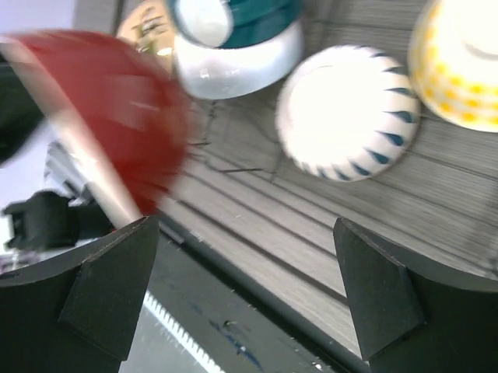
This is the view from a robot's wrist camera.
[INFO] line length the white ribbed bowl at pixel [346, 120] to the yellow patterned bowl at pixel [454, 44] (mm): 74
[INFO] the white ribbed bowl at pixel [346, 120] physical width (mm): 101
